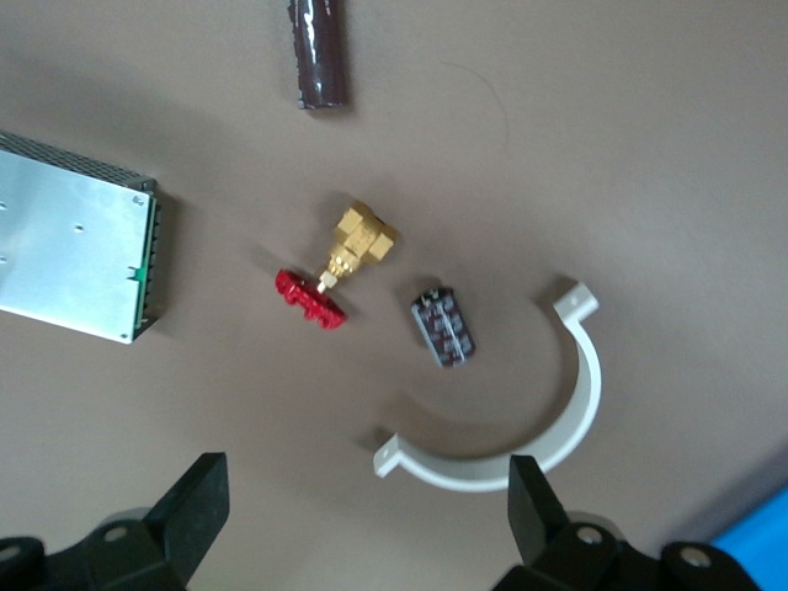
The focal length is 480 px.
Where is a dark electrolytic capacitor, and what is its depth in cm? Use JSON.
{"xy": [436, 310], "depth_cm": 30.2}
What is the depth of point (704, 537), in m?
0.41
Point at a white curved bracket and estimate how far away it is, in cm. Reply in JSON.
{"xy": [485, 474], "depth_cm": 36.3}
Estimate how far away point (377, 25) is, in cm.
26.6
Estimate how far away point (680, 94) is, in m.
0.28
